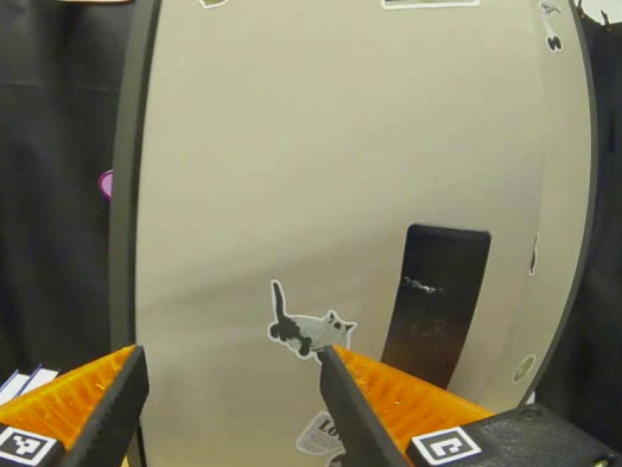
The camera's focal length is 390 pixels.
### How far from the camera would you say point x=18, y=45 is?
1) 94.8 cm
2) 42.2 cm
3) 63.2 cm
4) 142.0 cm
2)

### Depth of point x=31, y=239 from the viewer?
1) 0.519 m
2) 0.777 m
1)

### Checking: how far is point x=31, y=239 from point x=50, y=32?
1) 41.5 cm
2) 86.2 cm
1)

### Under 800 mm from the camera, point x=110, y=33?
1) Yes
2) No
1)

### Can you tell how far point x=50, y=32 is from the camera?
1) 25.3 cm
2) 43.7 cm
2)

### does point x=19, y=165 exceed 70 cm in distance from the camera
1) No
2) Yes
1)

